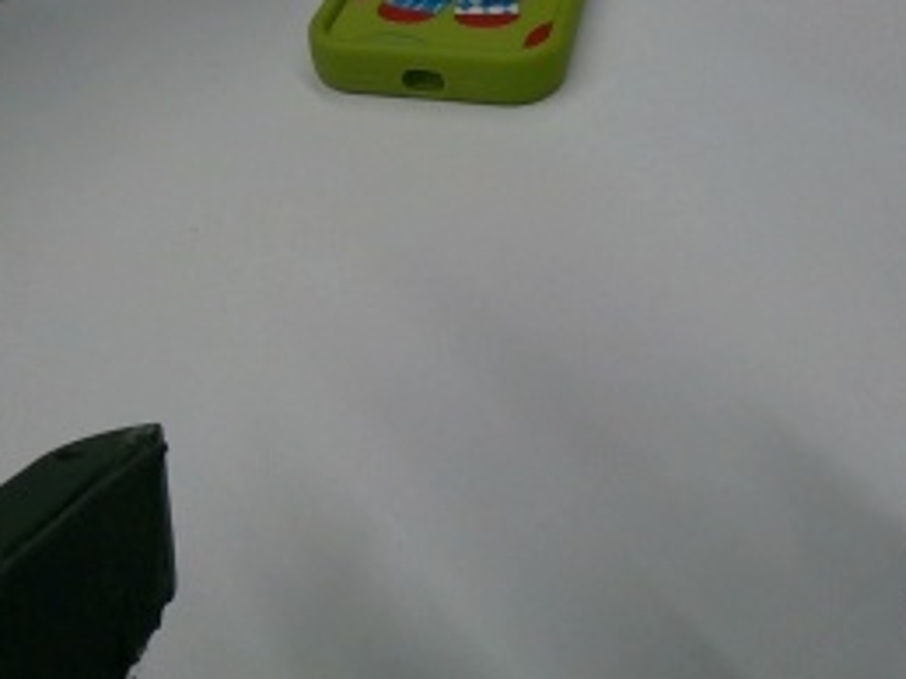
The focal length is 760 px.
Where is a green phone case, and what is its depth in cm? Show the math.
Pixel: (449, 33)
Endpoints: (309, 38), (575, 38)
Span in pixels = 575 - 309 = 266 px
True span ≈ 7.5 cm
Depth = focal length × true span / span in pixels = 760 × 7.5 / 266 = 21.4 cm
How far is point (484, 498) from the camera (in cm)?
14.4
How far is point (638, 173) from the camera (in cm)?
19.2
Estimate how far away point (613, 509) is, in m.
0.141
